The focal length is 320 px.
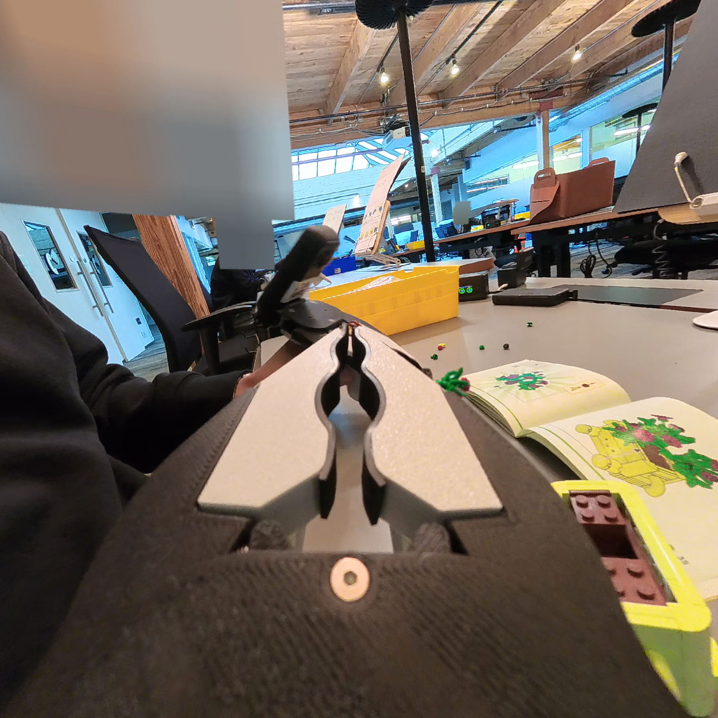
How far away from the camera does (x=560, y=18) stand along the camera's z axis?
4601 mm

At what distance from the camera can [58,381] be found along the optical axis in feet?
0.784

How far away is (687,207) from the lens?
0.389 metres

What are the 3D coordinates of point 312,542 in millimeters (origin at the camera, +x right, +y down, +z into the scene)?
(-31, 119, 209)

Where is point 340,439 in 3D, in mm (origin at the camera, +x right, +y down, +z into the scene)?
(-19, 79, 320)

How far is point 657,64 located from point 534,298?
754.8 centimetres

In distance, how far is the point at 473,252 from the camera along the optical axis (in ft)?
11.085

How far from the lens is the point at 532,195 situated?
2.216 m

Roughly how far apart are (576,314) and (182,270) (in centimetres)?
188.5

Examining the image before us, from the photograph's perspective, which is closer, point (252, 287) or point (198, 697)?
point (198, 697)

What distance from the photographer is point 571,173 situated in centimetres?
199.1

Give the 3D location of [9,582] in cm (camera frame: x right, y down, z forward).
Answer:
(-17.1, 10.9, 15.4)

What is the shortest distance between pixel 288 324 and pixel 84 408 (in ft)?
0.601

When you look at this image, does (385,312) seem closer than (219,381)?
No

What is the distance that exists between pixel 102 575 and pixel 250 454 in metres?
0.031

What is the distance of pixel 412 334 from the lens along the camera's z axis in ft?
2.017

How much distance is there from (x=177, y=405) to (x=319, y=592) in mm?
375

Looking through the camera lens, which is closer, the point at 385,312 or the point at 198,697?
the point at 198,697

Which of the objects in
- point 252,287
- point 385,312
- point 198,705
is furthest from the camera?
point 252,287

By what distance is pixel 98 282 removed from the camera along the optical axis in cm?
440.4

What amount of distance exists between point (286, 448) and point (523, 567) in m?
0.052

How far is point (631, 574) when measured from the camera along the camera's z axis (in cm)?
11.7

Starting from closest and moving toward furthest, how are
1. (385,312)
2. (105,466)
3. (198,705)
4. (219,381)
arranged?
(198,705), (105,466), (219,381), (385,312)
